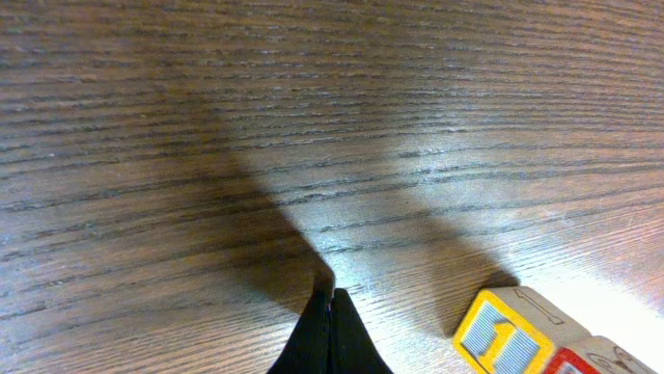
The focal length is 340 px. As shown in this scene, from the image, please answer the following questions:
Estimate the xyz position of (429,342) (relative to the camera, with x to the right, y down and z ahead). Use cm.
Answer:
(3.8, 6.1, 13.4)

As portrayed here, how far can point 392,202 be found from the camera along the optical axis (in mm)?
92

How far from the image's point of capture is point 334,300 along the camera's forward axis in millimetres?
85

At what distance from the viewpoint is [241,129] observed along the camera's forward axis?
0.07 metres

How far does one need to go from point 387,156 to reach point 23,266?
77 mm

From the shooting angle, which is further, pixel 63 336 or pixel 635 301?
pixel 635 301

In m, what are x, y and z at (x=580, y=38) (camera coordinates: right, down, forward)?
(0.071, -0.043, 0.096)

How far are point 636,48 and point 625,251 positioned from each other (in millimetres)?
125

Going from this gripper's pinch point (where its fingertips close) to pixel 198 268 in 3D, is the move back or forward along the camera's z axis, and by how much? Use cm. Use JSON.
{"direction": "back", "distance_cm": 2.0}

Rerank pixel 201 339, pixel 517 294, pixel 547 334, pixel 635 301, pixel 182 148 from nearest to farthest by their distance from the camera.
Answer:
pixel 182 148
pixel 201 339
pixel 547 334
pixel 517 294
pixel 635 301

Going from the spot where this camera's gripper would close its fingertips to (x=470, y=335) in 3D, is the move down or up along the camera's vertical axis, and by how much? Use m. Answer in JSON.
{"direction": "down", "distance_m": 0.024}

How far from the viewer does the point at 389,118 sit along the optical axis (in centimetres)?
8.0

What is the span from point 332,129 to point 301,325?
0.04m

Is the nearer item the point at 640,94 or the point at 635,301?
the point at 640,94

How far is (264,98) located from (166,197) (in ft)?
0.09

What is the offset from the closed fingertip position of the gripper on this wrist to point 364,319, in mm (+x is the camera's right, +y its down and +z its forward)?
(11, 9, 14)

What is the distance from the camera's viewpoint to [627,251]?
0.602 ft

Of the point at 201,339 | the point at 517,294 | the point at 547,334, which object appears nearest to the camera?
the point at 201,339

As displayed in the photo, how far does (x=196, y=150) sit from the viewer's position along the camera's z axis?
64 mm

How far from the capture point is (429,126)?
0.09 meters

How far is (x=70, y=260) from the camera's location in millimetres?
63

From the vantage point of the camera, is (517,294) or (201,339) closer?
(201,339)

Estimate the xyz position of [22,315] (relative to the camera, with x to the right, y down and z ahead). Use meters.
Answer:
(-0.059, 0.024, 0.064)

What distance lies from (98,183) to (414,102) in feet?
0.22

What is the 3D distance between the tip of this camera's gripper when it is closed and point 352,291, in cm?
0.9

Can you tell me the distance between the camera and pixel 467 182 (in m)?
0.10
